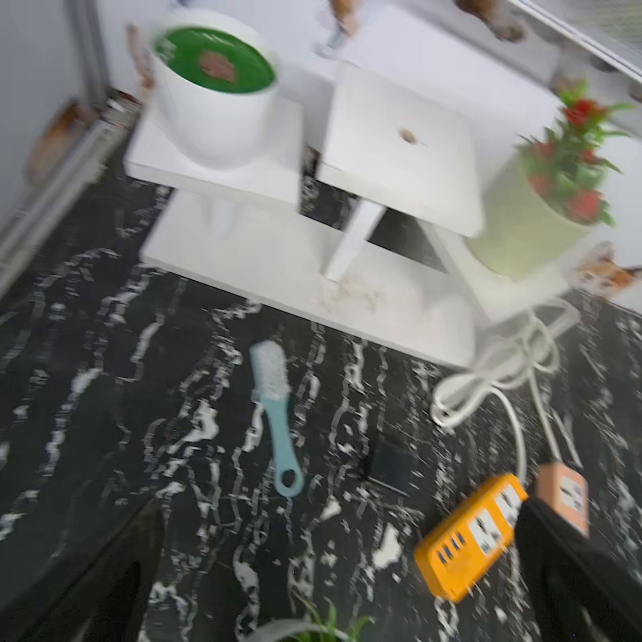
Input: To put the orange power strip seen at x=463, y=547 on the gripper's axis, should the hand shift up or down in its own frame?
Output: down
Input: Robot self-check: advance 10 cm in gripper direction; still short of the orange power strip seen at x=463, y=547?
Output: yep
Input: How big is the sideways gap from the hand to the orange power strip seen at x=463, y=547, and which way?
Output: right 0.130 m
